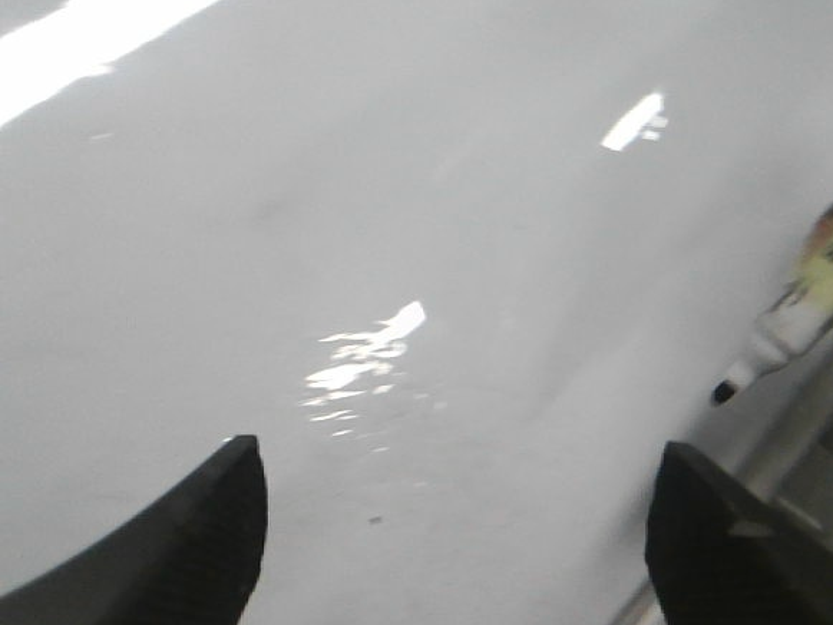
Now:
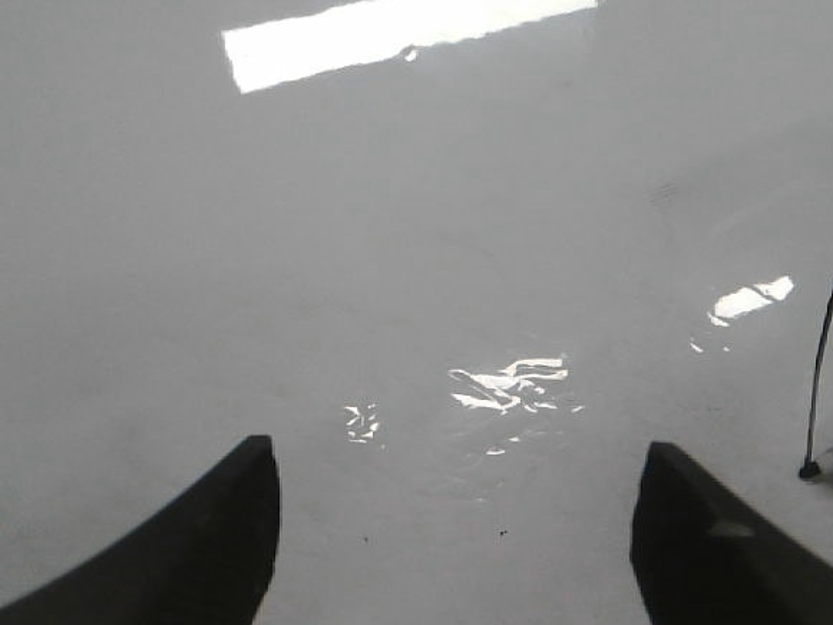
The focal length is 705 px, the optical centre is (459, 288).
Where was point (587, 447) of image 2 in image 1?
hidden
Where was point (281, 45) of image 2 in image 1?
out of view
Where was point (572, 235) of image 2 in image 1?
[166, 294]
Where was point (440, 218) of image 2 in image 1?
out of view
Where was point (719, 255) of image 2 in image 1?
[344, 256]
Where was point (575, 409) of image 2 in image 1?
hidden
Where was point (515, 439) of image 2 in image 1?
hidden
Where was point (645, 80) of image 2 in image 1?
[198, 92]
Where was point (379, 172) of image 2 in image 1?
out of view
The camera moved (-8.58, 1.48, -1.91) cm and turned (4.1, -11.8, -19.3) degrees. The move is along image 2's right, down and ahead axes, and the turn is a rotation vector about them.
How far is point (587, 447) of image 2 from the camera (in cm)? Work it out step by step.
In image 1: hidden, so can't triangulate
Depth ≈ 25.0 cm
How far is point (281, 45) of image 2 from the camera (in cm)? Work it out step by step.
In image 1: out of view, so can't triangulate
Depth ≈ 24.3 cm
